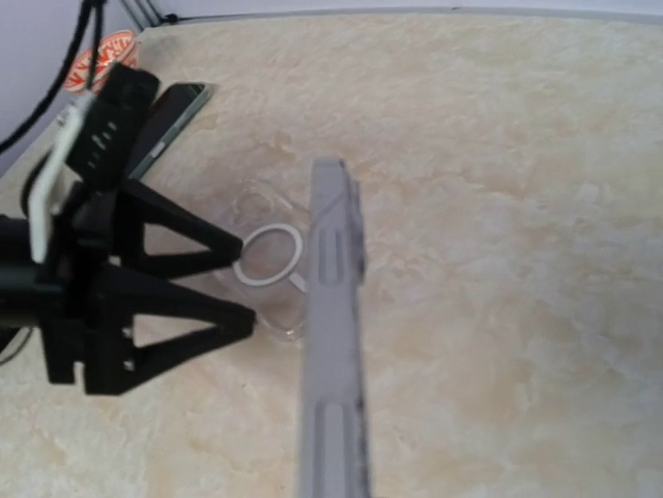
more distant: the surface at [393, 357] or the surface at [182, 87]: the surface at [182, 87]
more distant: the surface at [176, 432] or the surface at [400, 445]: the surface at [176, 432]
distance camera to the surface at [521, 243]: 12.4 inches
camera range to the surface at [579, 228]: 12.0 inches
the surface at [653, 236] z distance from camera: 11.1 inches
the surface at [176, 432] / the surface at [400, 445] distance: 5.7 inches
